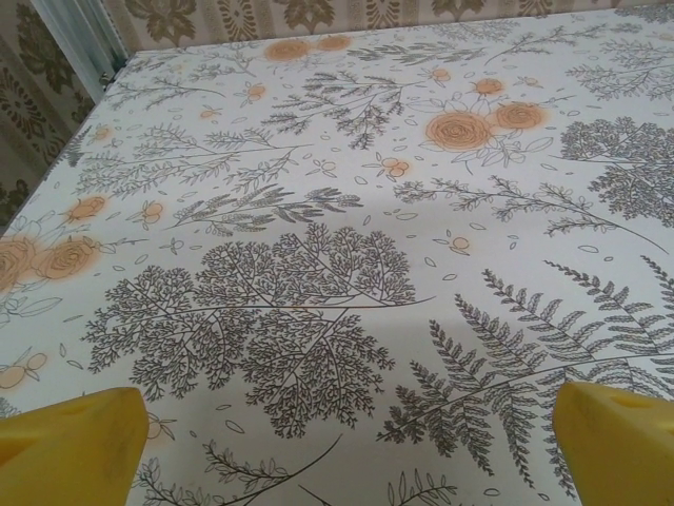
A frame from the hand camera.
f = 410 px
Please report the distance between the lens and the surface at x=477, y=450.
5.7 inches

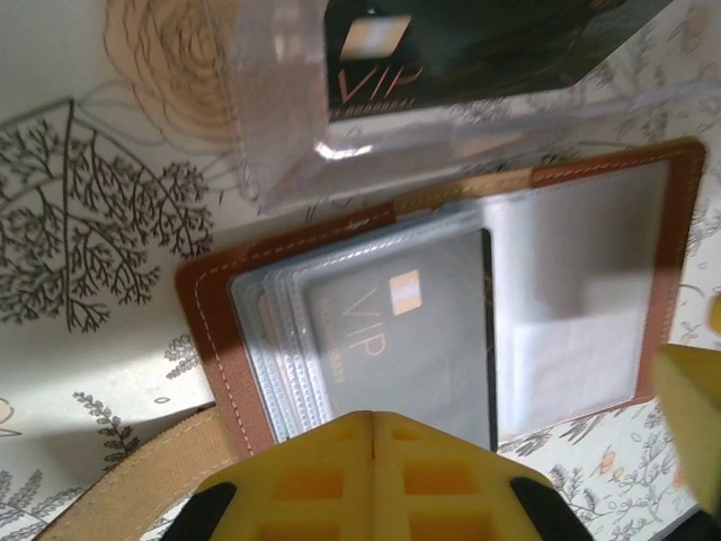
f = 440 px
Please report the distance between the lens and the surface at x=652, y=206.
5.3 inches

